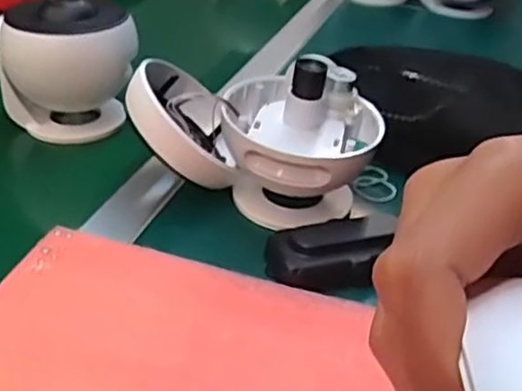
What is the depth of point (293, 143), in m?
0.449
